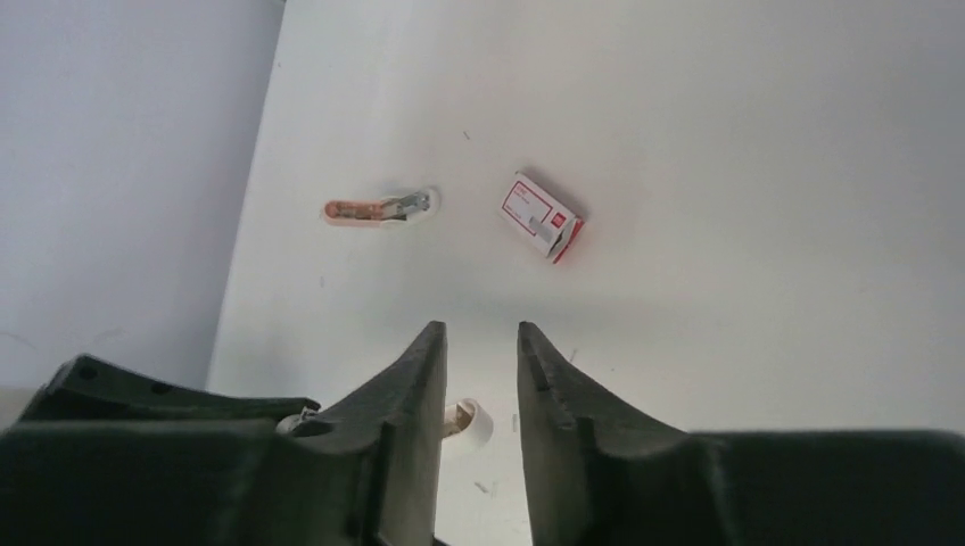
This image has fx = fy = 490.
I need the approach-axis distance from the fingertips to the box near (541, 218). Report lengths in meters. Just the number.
0.181
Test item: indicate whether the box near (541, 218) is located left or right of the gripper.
right
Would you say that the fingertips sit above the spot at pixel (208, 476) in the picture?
yes
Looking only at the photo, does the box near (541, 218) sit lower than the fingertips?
no
